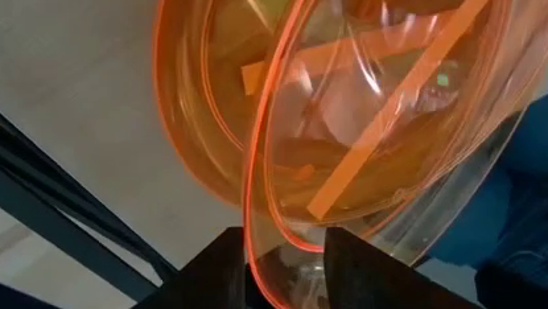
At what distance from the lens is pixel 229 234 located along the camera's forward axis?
9.7 cm

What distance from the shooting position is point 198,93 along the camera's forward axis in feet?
0.514

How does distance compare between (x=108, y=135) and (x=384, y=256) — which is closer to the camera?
(x=384, y=256)

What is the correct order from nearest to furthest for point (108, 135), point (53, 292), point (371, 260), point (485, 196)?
1. point (371, 260)
2. point (108, 135)
3. point (53, 292)
4. point (485, 196)

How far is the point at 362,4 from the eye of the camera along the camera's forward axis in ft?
0.491

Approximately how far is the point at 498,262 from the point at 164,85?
0.841 metres

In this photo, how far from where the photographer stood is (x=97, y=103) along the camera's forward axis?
15.2 cm

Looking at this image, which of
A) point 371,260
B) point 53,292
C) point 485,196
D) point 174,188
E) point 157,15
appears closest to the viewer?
point 371,260

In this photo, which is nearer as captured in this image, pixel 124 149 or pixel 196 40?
pixel 196 40

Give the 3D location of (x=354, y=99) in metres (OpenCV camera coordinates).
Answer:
(0.030, -0.021, 0.165)

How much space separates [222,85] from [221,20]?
2.3 cm

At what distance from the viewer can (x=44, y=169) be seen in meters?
0.162

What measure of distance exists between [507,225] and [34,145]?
0.817m

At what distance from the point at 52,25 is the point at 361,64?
0.346 feet

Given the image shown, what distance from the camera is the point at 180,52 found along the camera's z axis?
0.484 ft

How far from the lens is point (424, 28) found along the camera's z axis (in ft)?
0.527

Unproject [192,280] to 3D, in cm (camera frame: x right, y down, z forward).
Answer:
(-1.4, 2.2, 7.2)

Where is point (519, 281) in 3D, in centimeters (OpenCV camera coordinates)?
(46.1, 24.0, 81.5)

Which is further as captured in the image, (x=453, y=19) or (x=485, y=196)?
(x=485, y=196)

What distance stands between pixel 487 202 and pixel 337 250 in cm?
77.1

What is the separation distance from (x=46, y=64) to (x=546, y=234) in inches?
32.81

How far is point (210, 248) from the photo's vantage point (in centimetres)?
8.7

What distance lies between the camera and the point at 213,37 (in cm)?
14.7
